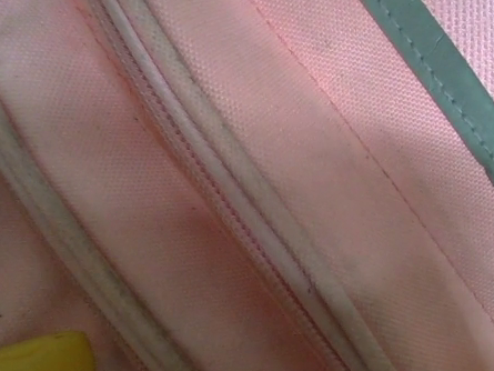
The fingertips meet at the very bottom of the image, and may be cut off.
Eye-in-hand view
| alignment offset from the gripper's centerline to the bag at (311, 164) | right 2 mm, up 35 mm |
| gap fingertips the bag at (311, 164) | 41 mm |
